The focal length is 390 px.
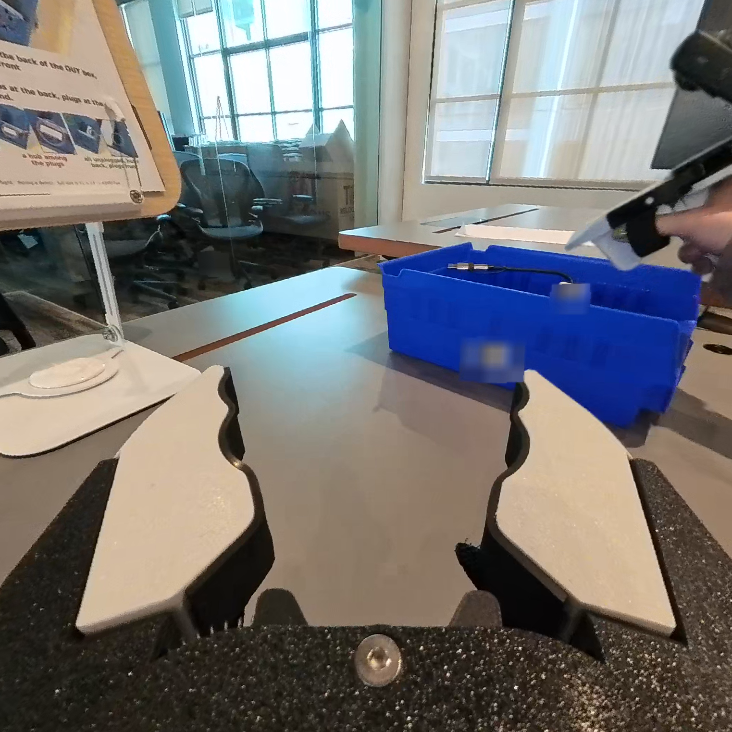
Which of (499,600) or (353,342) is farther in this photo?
(353,342)

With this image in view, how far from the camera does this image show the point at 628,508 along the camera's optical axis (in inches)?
2.76

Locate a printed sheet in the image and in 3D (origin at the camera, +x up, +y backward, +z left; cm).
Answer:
(17, 58), at (24.3, -34.0, 27.9)

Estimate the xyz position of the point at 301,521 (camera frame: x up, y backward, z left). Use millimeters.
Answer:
(-101, -241, 41)

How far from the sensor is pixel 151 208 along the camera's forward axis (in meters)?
0.426

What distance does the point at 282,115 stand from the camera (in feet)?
15.919

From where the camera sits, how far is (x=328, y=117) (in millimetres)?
4483

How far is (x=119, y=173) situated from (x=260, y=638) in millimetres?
470

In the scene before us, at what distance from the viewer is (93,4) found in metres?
0.394

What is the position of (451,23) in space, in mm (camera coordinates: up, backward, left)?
(3031, -3709, -774)

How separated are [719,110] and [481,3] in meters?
2.561

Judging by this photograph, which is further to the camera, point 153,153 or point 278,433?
point 153,153

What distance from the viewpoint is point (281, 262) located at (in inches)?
148.83

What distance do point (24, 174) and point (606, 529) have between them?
0.456 metres

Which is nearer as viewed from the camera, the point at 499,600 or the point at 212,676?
the point at 212,676

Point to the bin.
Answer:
(536, 332)

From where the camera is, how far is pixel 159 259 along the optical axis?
2.987 metres

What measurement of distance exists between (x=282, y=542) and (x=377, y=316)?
41.5 centimetres

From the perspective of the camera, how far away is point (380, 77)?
12.688 feet
